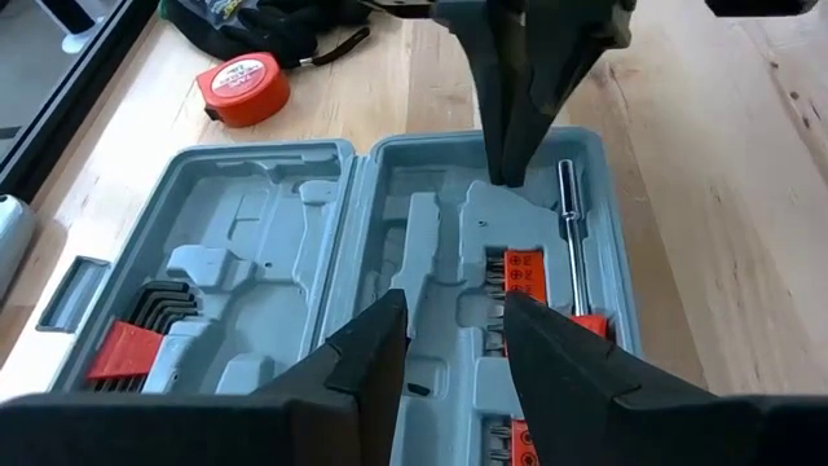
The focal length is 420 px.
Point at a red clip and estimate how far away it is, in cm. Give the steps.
Location: (142, 330)
Opposite edges: (115, 378), (136, 327)
Size in pixels = √((136 − 115)² + (378 − 327)²) = 55 px
True size ≈ 2.5 cm
Depth = focal length × true size / size in pixels = 420 × 2.5 / 55 = 19.1 cm
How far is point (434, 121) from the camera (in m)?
0.272
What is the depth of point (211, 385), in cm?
19.7
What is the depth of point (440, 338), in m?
0.191
